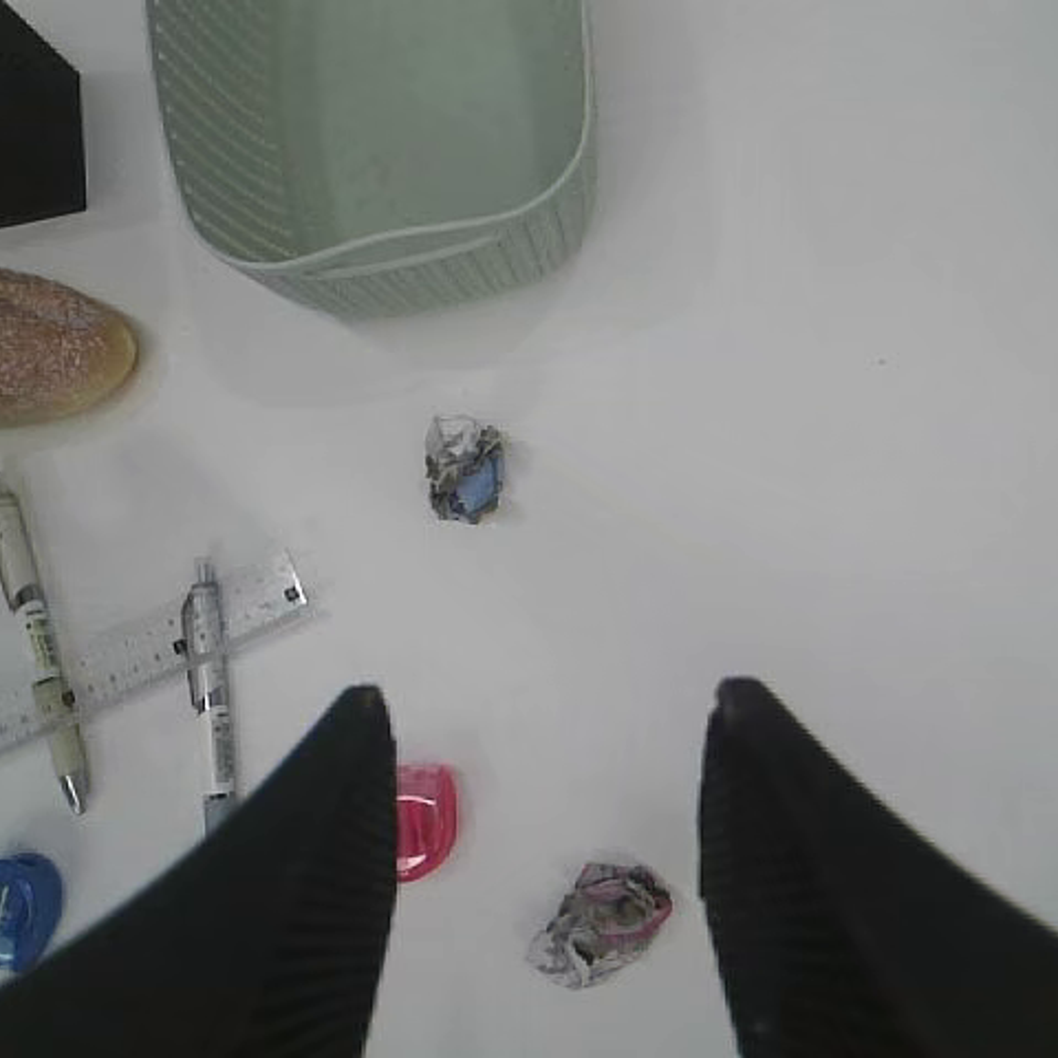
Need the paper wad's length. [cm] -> That's around 5.0 centimetres.
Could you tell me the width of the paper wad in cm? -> That'd be about 3.4 centimetres.
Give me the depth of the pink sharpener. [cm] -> It's roughly 40.2 centimetres from the lens.
